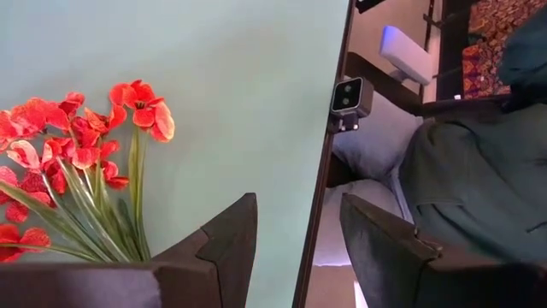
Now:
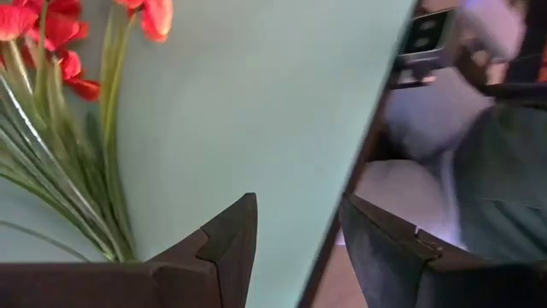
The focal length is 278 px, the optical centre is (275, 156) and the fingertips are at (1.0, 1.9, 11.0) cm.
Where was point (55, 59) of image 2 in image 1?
[99, 168]
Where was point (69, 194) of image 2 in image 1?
[117, 259]
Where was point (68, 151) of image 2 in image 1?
[114, 228]
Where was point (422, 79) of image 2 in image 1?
[353, 126]
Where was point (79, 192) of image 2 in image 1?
[125, 255]
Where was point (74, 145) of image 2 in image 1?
[117, 224]
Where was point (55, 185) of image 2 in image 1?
[109, 256]
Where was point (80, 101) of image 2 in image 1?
[113, 191]
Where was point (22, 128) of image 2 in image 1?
[88, 219]
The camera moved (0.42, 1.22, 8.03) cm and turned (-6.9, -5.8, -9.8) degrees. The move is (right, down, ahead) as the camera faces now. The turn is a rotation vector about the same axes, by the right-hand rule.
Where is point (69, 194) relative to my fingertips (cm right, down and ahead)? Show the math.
Same point in image 1: (117, 259)
Lens distortion: small
Corrected for the turn = (117, 259) rotated by (6.9, 5.8, 9.8) degrees = (145, 195)
Shift in x = 145 - 69 = 76 px
Pixels from centre = 145 - 275 = -130 px
Depth = (focal length · move right - pixels from centre · move ahead) / shift = (278 · 0.42 - (-130) · 8.03) / 76 = (116.76 - (-1043.9)) / 76 = 1160.66 / 76 = 15.3 cm
Right of the camera ≈ -11.5 cm
Down from the camera ≈ 2.1 cm
From the fingertips = (right, down, depth) - fingertips = (-11.5, 2.1, 15.3) - (1.0, 1.9, 11.0) = (-12.5, 0.2, 4.3) cm
Between the fingers? no
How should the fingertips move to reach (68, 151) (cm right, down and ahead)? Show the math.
Same point in image 1: (114, 228)
Lens distortion: small
Corrected for the turn = (114, 228) rotated by (6.9, 5.8, 9.8) degrees = (146, 167)
Shift in x = 146 - 68 = 78 px
Pixels from centre = 146 - 275 = -129 px
Depth = (focal length · move right - pixels from centre · move ahead) / shift = (278 · 0.42 - (-129) · 8.03) / 78 = (116.76 - (-1035.87)) / 78 = 1152.63 / 78 = 14.8 cm
Right of the camera ≈ -11.2 cm
Down from the camera ≈ -0.3 cm
From the fingertips = (right, down, depth) - fingertips = (-11.2, -0.3, 14.8) - (1.0, 1.9, 11.0) = (-12.2, -2.2, 3.8) cm
Between the fingers? no
